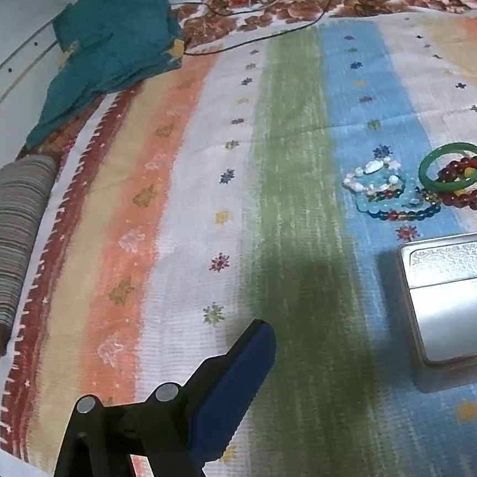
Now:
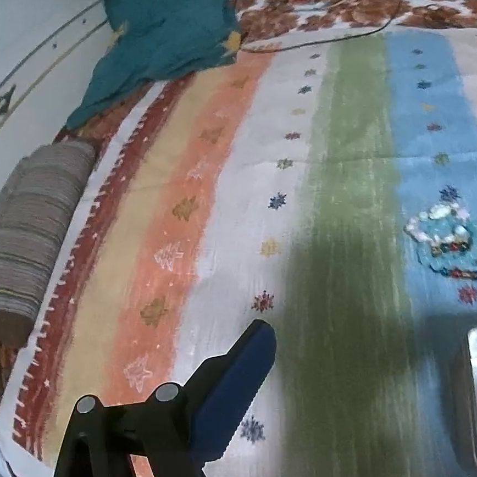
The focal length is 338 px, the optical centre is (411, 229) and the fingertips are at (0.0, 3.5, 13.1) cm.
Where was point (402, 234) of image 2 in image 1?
[340, 189]
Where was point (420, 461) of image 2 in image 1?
[379, 393]
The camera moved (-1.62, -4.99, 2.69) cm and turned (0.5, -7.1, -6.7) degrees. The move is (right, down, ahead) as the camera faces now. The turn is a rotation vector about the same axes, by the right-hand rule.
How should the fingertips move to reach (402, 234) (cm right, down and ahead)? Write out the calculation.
Match in image 1: (340, 189)
Lens distortion: small
Corrected for the turn = (340, 189) rotated by (-0.5, 7.1, 6.7) degrees = (388, 187)
Disparity in y = 187 - 234 = -47 px
Pixels from centre = 187 - 229 = -42 px
Depth = (focal length × move down - pixels from centre × move ahead) / disparity = (338 × (-4.99) - (-42) × 2.69) / (-47) = (-1686.62 - (-112.98)) / (-47) = -1573.64 / (-47) = 33.5 cm
Right of the camera = (x - centre x) × depth / focal length = (402 - 411) × 33.5 / 338 = -0.9 cm
Down from the camera = (y - centre y) × depth / focal length = (234 - 229) × 33.5 / 338 = 0.5 cm
From the fingertips = (right, down, depth) - fingertips = (-0.9, 0.5, 33.5) - (0.0, 3.5, 13.1) = (-0.9, -3.0, 20.4) cm
Between the fingers? no
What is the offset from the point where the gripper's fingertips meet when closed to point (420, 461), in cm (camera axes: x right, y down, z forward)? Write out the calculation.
Match in image 1: (379, 393)
Lens distortion: too large to triangulate
Depth by eye ≈ 20.4 cm
Right of the camera ≈ 0.7 cm
Down from the camera ≈ 16.8 cm
From the fingertips = (right, down, depth) - fingertips = (0.7, 16.8, 20.4) - (0.0, 3.5, 13.1) = (0.7, 13.3, 7.3) cm
Between the fingers? no
